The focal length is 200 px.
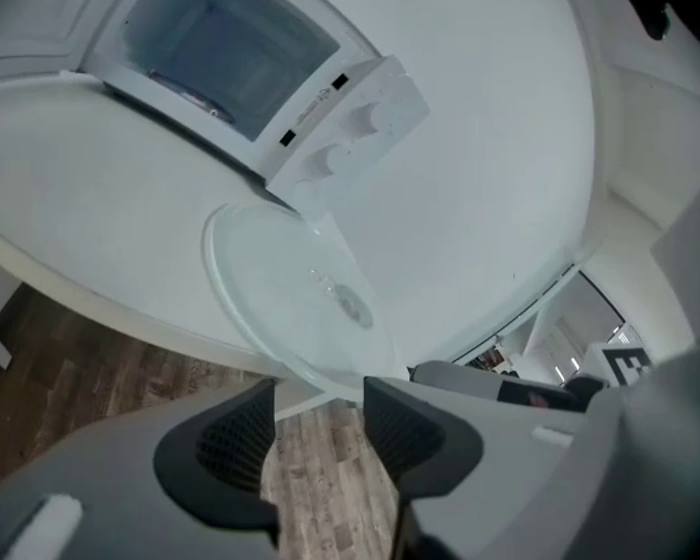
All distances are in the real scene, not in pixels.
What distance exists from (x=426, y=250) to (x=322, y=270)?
773mm

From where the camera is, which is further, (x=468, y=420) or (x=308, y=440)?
(x=308, y=440)

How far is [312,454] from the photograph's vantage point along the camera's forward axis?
0.833m

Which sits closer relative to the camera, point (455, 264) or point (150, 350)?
point (150, 350)

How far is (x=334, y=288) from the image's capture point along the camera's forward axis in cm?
23.5

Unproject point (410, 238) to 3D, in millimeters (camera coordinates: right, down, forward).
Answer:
(253, -176, 829)

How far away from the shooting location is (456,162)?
64.7 cm

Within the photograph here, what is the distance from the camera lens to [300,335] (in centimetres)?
14.2

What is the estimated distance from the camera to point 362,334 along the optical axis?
217mm

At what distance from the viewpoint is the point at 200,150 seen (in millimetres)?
202

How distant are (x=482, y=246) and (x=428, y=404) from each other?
116.3 cm

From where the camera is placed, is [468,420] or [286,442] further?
[286,442]

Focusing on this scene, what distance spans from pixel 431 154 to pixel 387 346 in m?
0.669

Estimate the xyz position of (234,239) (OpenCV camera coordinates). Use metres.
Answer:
(-0.097, -0.035, 0.152)

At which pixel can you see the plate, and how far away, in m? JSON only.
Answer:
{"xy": [295, 300], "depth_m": 0.165}

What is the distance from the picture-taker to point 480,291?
1.293 metres

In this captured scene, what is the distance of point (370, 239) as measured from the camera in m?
0.782

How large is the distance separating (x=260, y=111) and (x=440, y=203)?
73.8 cm
